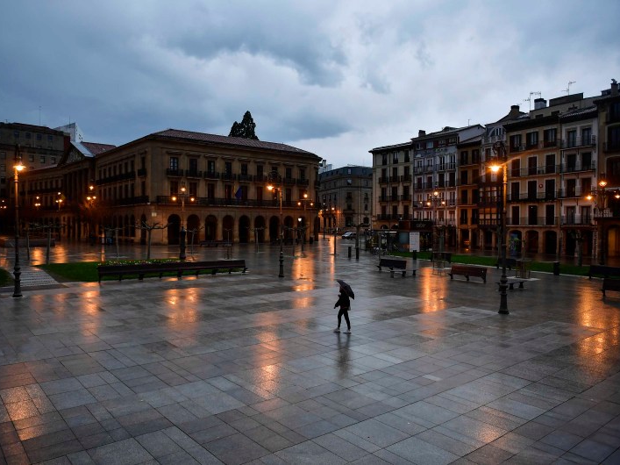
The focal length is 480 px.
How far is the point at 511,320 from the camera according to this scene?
15272 mm

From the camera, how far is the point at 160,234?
192 ft

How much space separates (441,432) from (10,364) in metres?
8.68

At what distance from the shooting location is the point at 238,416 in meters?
7.65

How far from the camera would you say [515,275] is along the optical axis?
2733cm

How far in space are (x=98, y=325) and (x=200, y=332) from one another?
303 centimetres

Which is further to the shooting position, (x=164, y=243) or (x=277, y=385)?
(x=164, y=243)

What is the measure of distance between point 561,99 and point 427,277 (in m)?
42.0

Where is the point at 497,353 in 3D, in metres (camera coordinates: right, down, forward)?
(4.42, 2.85, 11.49)

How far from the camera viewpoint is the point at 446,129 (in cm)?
7293

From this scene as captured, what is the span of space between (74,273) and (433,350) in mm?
20673

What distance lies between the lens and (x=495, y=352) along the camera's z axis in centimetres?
1158

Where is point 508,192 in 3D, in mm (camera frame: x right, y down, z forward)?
(22807, -4593, 56131)

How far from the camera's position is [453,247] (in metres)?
60.4

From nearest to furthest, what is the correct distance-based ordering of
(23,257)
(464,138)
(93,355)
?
(93,355), (23,257), (464,138)

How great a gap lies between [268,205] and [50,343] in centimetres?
5569

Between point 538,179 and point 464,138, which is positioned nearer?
point 538,179

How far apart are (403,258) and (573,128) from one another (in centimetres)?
2426

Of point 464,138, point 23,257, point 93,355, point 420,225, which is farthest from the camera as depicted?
point 464,138

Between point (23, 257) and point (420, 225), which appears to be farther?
point (420, 225)

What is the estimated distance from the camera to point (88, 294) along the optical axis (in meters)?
19.0

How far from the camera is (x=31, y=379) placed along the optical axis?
9128 millimetres

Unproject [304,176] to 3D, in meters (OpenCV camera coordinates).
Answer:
(-0.80, -8.27, 71.81)
